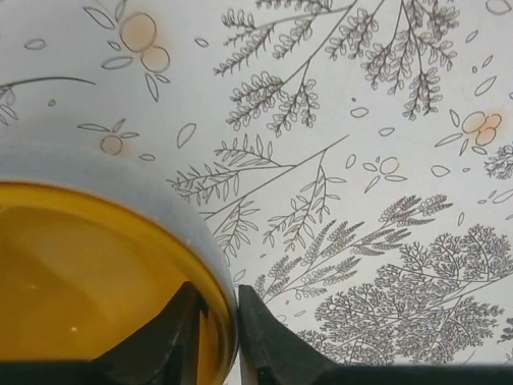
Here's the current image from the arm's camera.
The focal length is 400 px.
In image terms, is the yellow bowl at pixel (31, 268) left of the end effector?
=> Yes.
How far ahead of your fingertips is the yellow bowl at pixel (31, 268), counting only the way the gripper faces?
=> 0.6 inches.
